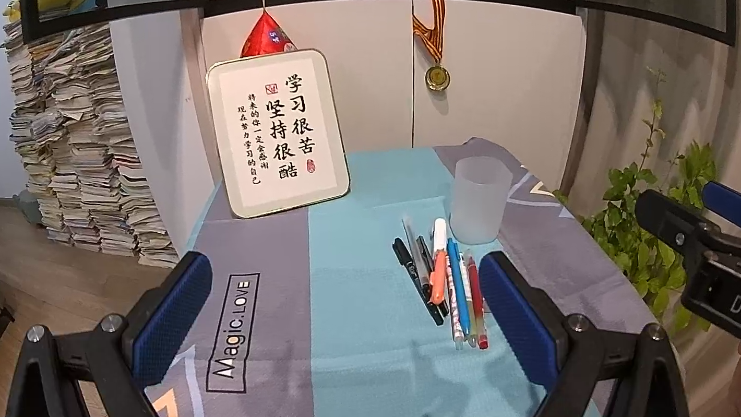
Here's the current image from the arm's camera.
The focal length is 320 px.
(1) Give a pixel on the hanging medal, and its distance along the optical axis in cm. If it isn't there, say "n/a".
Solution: (438, 76), 73.6 centimeters
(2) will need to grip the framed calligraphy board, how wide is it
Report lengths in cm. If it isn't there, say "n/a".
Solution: I'd put it at 18.8 centimeters.
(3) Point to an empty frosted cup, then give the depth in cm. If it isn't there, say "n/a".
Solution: (479, 201), 35.8 centimeters
